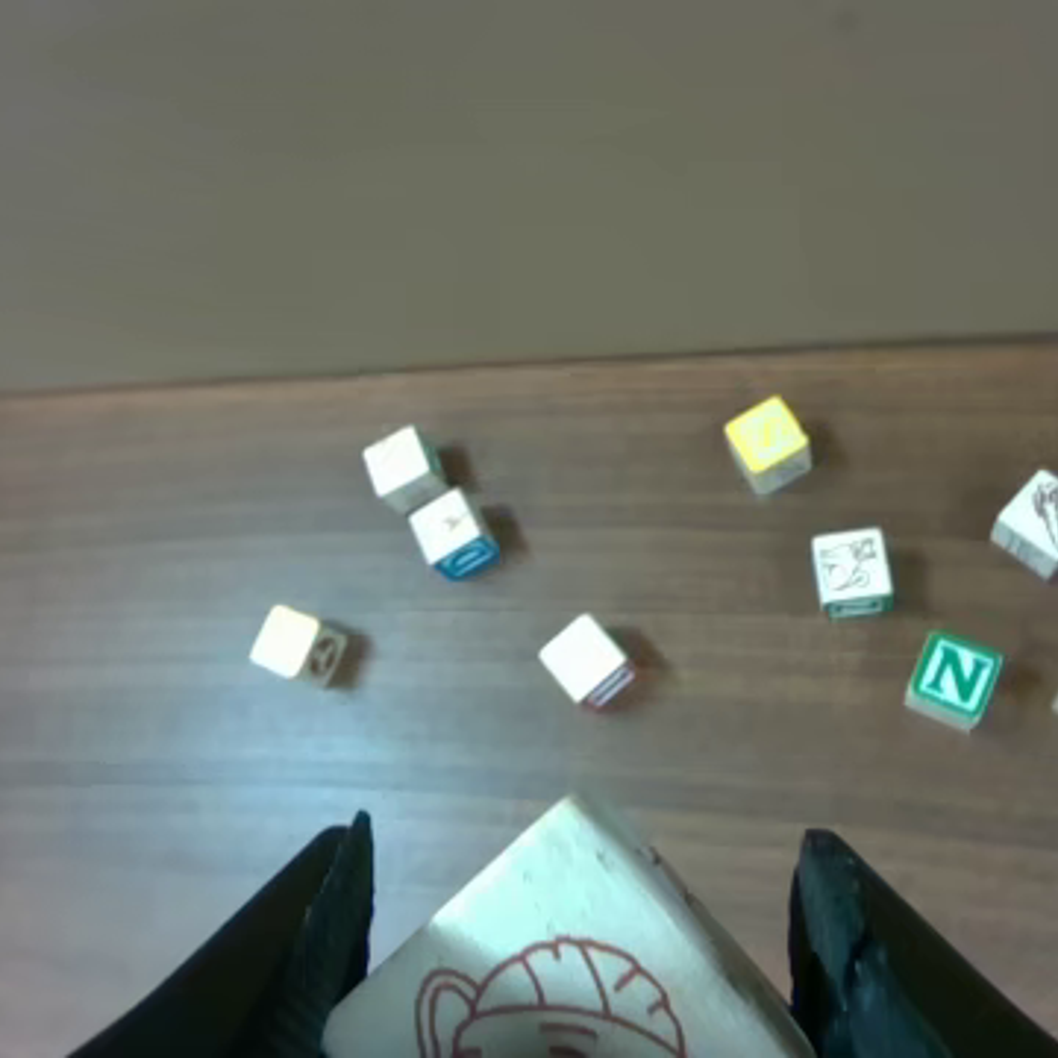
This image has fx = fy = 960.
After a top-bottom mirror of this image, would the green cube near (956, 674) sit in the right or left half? right
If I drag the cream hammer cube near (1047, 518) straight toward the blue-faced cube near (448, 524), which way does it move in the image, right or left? left
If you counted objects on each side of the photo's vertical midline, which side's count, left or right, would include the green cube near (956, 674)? right
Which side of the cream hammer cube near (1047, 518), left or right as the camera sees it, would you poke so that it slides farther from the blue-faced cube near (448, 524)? left
